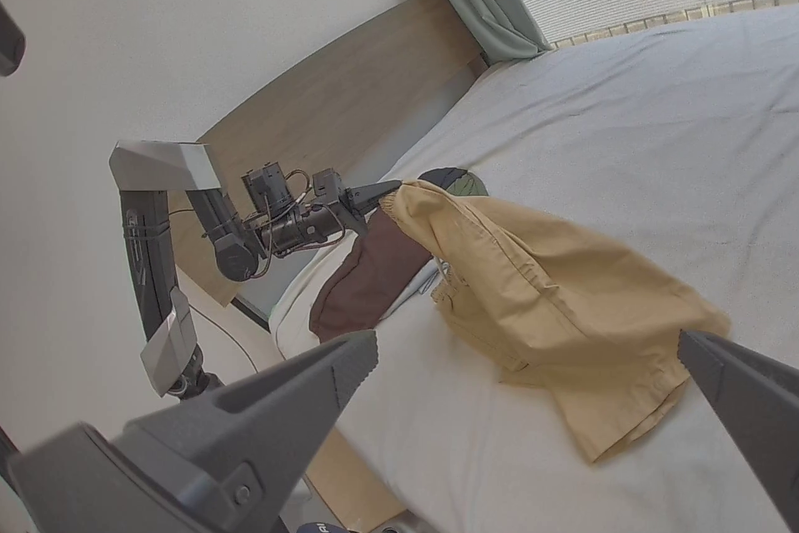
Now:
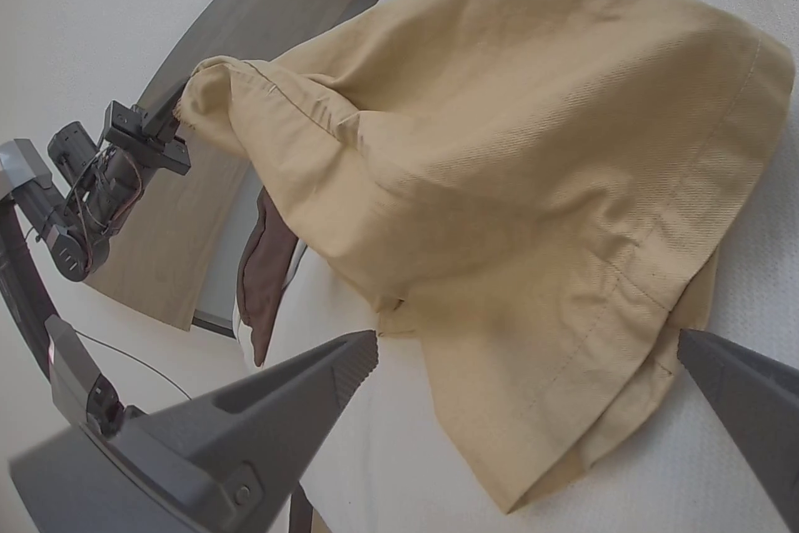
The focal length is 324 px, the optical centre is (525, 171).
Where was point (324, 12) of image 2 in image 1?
[425, 81]
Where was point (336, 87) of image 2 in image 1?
[534, 256]
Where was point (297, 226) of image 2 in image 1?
[507, 325]
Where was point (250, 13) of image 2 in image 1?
[368, 61]
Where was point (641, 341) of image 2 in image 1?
[656, 402]
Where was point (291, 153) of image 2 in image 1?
[508, 287]
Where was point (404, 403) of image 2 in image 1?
[523, 420]
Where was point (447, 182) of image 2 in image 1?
[611, 339]
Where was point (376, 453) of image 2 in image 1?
[494, 446]
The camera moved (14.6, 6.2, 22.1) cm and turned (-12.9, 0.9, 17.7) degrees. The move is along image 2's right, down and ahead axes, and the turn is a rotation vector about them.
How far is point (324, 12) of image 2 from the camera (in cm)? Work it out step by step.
Match in image 1: (425, 81)
Lens distortion: too large to triangulate
Estimated depth: about 99.3 cm
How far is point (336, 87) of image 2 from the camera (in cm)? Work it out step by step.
Match in image 1: (534, 256)
Lens distortion: too large to triangulate
Estimated depth: about 18.6 cm
